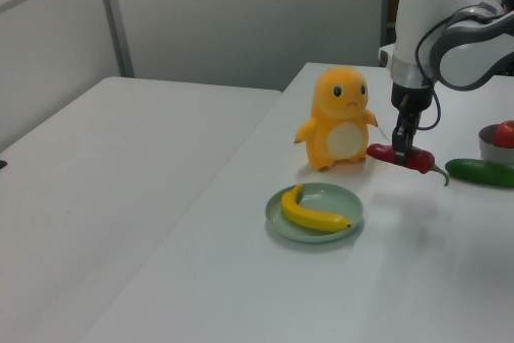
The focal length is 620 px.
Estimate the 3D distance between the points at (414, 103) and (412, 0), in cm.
19.1
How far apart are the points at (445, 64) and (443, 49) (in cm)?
2.3
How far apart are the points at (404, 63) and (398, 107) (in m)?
0.095
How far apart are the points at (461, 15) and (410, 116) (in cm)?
21.4
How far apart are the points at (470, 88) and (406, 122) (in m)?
0.193
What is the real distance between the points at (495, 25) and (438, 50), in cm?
8.8
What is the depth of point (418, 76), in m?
1.072
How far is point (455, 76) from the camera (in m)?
0.950
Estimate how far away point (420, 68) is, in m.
1.061
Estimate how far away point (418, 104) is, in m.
1.120
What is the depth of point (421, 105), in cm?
112.3
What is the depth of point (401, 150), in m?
1.181
